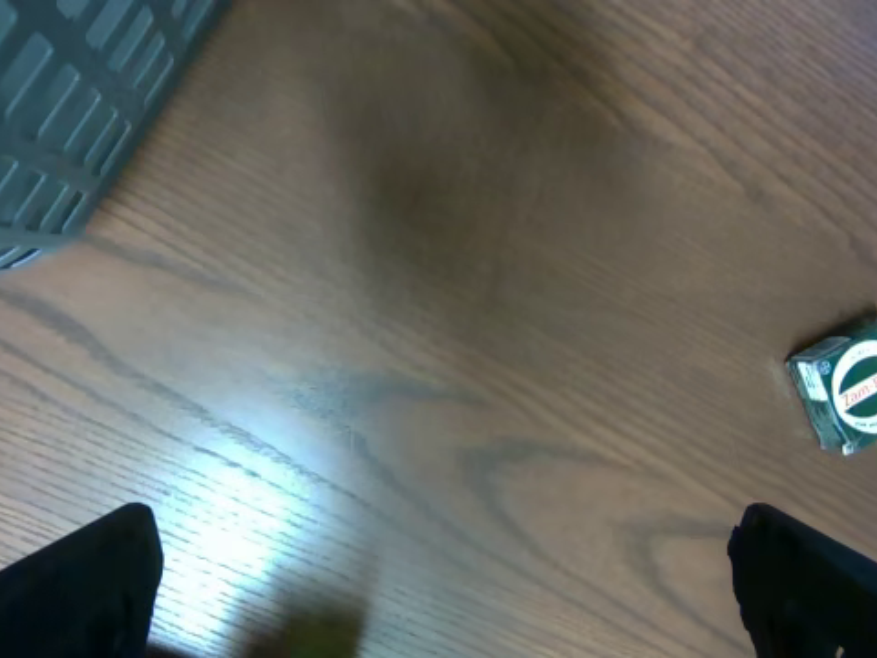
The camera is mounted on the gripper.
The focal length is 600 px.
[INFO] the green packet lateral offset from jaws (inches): 9.9 to the right
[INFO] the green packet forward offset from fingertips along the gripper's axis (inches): 9.0
